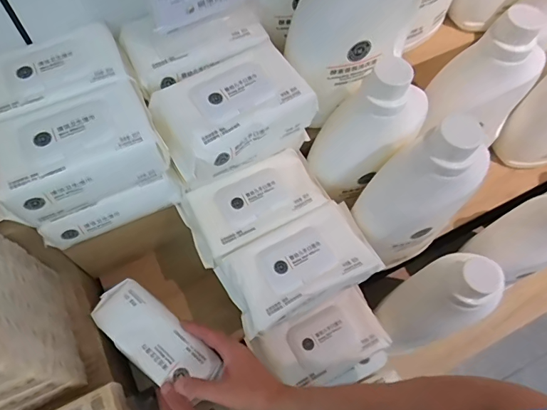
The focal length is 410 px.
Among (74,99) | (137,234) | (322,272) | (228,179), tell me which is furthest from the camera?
(137,234)

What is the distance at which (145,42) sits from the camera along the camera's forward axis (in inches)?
20.59

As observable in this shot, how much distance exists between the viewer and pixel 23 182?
0.414 meters

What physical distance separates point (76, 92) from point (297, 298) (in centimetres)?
36.6

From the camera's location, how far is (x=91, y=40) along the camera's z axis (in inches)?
19.77

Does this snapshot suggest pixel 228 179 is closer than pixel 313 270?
No

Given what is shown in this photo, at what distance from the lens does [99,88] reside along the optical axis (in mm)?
472

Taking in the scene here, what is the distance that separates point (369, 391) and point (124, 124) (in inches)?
15.79

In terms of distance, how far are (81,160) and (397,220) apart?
0.406 metres

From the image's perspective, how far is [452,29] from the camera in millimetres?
778

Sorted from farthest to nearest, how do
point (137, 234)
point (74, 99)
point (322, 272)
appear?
point (137, 234), point (322, 272), point (74, 99)

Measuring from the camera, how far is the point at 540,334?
5.371ft

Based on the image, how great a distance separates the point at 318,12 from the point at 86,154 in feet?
1.088

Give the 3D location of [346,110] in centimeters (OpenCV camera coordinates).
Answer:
(9.4, -12.3, 53.8)

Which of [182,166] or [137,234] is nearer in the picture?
[182,166]

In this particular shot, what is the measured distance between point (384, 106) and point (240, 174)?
21.5 centimetres

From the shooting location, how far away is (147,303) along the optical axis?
56.1 cm

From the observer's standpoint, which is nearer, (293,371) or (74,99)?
(74,99)

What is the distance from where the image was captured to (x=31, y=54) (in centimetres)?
48.8

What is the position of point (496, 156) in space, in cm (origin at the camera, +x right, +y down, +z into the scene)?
(43.2, -9.4, 82.1)

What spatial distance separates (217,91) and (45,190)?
0.743 feet

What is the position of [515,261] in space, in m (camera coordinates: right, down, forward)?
(0.385, 0.090, 0.675)

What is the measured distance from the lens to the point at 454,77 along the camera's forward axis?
2.196 feet
